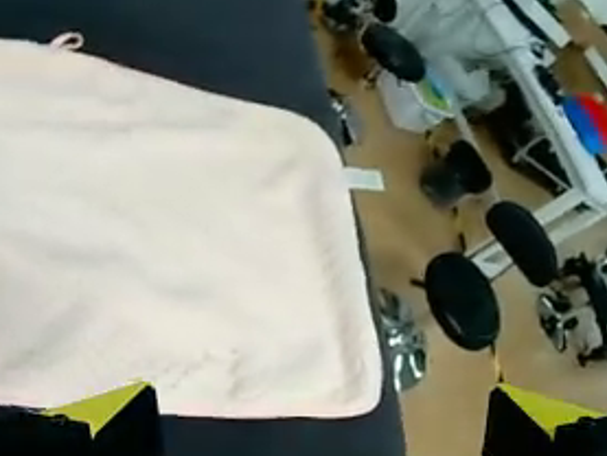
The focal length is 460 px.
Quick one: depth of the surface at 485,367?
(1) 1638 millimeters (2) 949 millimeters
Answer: 1
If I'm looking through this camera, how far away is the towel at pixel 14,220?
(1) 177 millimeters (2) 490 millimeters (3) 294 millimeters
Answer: 3
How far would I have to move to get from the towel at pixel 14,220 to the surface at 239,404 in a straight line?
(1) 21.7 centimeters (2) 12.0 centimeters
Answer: 1
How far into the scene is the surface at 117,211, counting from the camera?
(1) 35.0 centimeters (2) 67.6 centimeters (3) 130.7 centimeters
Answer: 1
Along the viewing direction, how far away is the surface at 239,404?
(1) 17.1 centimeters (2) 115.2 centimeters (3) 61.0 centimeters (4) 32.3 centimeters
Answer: 4
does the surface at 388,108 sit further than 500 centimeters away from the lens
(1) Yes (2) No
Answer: 2
